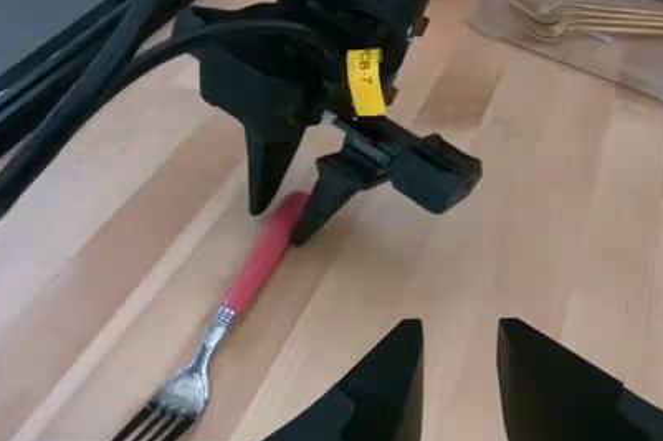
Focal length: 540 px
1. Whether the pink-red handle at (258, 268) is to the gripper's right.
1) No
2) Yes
1
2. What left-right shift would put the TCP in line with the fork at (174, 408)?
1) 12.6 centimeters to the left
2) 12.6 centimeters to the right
1
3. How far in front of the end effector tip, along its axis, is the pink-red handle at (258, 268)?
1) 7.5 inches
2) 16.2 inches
1
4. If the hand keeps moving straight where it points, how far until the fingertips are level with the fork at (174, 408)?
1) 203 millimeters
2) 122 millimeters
2
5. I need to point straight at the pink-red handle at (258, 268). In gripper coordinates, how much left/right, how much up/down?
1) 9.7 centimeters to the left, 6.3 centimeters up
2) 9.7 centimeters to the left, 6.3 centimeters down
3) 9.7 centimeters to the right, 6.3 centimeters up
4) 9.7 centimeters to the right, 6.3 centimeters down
2
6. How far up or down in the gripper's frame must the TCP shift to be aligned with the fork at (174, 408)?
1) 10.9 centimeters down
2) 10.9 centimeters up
1
